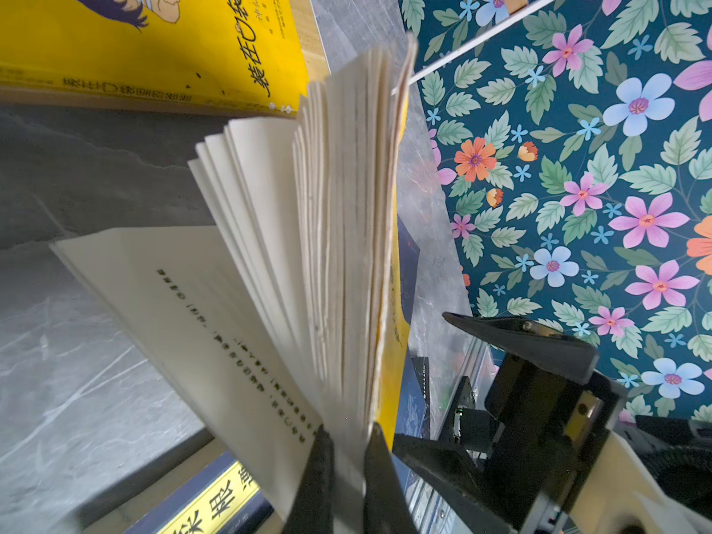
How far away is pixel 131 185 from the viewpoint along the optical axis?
0.604 ft

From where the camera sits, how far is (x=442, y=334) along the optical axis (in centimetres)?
55.5

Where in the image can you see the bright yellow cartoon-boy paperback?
(340, 221)

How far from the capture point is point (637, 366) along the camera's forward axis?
25.02 inches

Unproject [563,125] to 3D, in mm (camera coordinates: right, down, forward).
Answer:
(396, -253, 576)

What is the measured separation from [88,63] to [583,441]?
31.1 cm

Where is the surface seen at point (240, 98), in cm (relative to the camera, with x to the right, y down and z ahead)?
(-7.7, -10.5, 19.9)

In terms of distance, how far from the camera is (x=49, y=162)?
15.5 cm

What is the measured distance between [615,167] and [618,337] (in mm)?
333

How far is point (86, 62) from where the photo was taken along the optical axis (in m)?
0.133

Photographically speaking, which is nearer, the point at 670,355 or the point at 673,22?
the point at 673,22

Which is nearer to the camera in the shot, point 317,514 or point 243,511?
point 317,514

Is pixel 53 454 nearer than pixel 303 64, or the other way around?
pixel 53 454

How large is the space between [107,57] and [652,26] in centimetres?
72.5

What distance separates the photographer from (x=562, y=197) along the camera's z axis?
61.3cm

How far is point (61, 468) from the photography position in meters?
0.143

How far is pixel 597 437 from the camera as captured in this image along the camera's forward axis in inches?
6.61

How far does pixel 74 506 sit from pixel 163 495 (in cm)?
3.8
